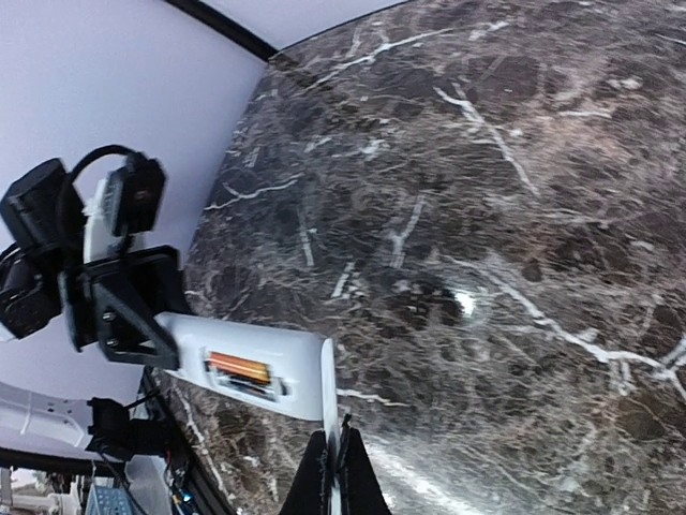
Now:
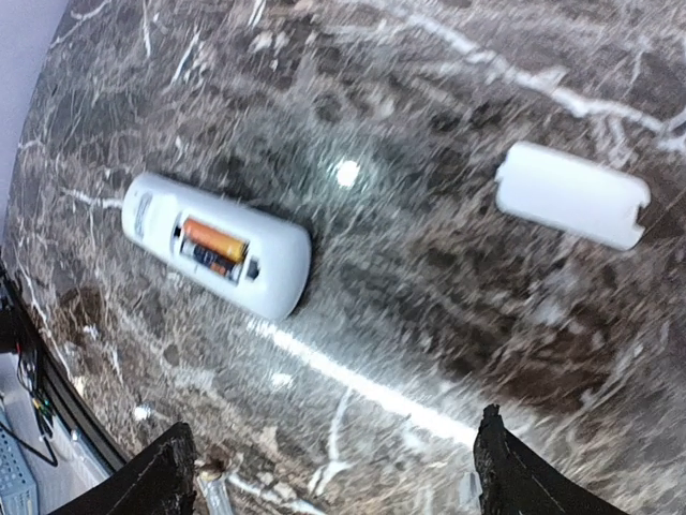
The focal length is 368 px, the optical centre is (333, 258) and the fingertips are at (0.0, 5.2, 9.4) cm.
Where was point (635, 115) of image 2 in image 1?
[640, 357]
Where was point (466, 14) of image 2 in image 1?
[539, 285]
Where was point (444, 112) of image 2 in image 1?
[519, 360]
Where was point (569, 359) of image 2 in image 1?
[579, 512]
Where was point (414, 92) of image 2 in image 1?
[502, 344]
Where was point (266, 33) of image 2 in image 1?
[406, 280]
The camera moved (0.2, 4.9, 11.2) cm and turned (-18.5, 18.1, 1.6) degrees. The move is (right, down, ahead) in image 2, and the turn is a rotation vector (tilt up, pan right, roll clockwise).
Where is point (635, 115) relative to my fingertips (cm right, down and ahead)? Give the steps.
In image 1: (640, 357)
Lens distortion: too large to triangulate
Estimated depth ≈ 10.5 cm
Right of the camera ≈ 12.1 cm
Down from the camera ≈ -5.7 cm
From the fingertips = (right, down, depth) - fingertips = (12.1, -5.7, 10.5) - (0.0, 5.2, 9.4) = (12.1, -10.9, 1.1) cm
Between the fingers? no
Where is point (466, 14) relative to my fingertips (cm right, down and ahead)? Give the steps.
In image 1: (539, 285)
Lens distortion: too large to triangulate
Estimated depth ≈ 13.5 cm
Right of the camera ≈ 6.1 cm
Down from the camera ≈ -11.1 cm
From the fingertips = (right, down, depth) - fingertips = (6.1, -11.1, 13.5) - (0.0, 5.2, 9.4) = (6.1, -16.3, 4.1) cm
Between the fingers? no
